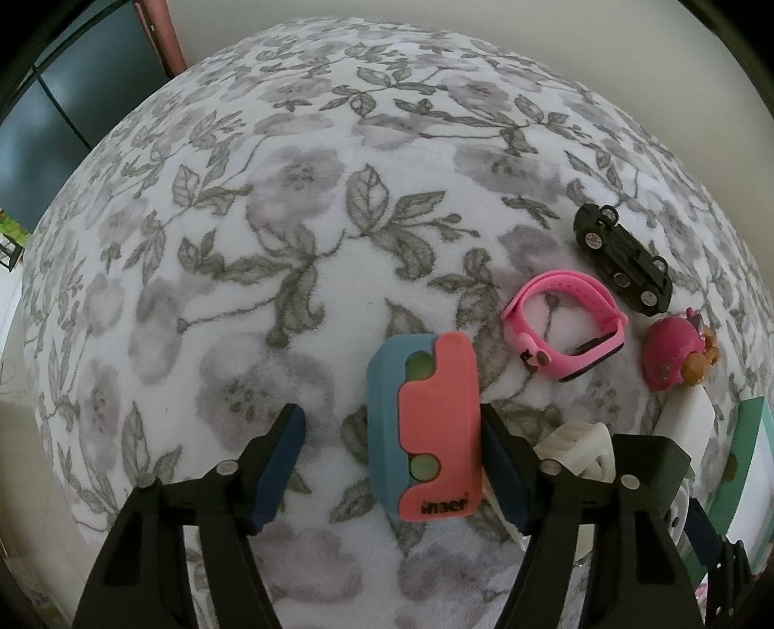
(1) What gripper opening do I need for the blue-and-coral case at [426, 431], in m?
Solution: 0.04 meters
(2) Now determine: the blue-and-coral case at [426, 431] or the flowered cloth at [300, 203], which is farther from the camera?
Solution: The flowered cloth
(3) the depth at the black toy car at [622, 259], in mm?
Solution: 117 millimeters
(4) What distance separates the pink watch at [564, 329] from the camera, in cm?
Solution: 13 centimeters
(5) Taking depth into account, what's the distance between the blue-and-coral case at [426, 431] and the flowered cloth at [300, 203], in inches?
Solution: 5 inches
